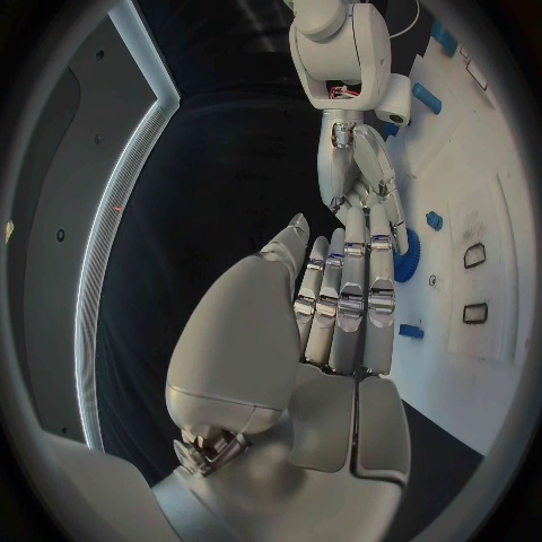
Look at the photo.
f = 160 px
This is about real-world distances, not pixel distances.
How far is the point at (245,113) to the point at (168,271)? roughly 89.7 cm
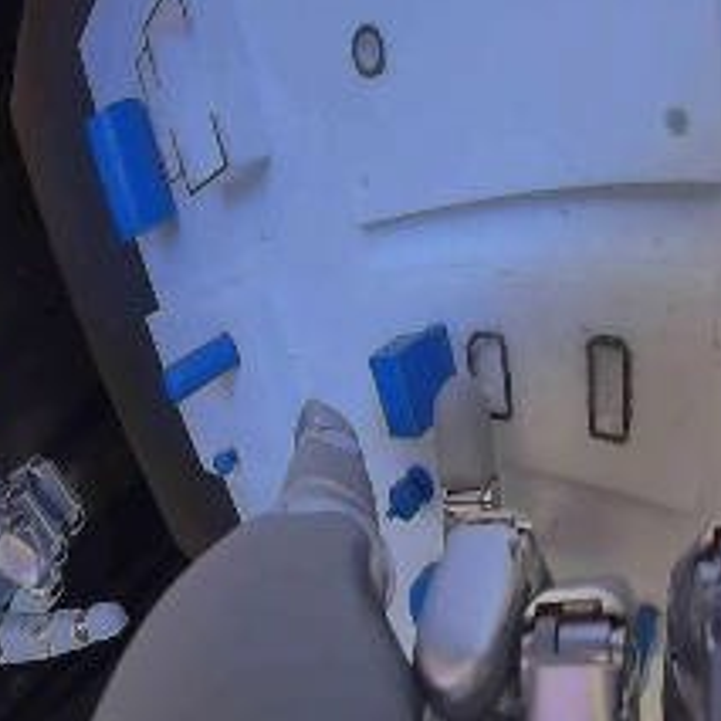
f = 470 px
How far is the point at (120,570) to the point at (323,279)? roughly 121.3 cm
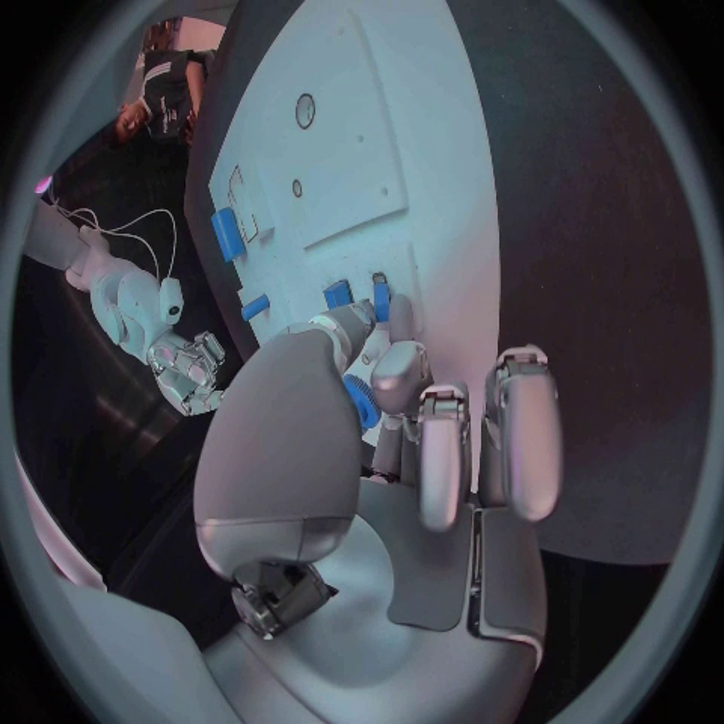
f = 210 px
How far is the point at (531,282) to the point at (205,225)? roughly 56.5 cm
